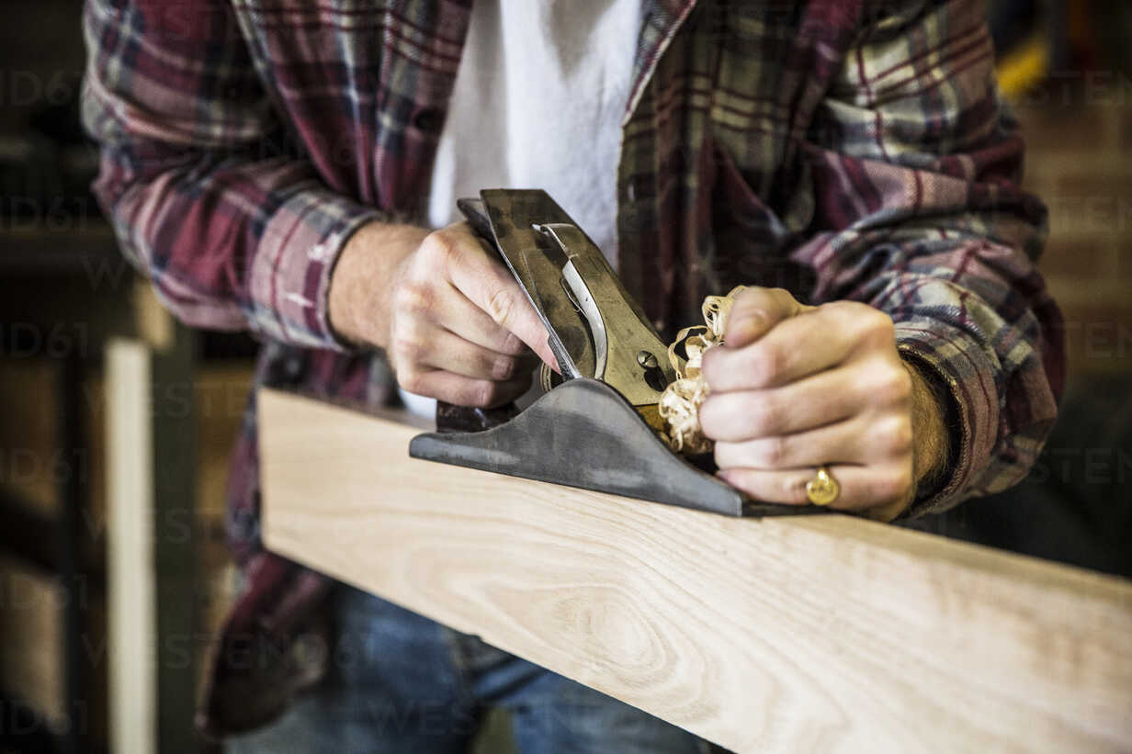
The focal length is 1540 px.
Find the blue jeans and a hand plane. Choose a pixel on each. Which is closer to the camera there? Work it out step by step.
Blue jeans: pixel (447, 697), depth ~ 107.0 cm
Hand plane: pixel (589, 379), depth ~ 70.5 cm
Compare the depths: 70.5 < 107.0
Closer to the camera: hand plane
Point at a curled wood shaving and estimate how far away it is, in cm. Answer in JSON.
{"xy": [689, 378], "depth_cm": 70.6}
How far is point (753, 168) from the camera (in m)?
0.99
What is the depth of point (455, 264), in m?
0.80
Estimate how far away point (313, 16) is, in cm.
96.8
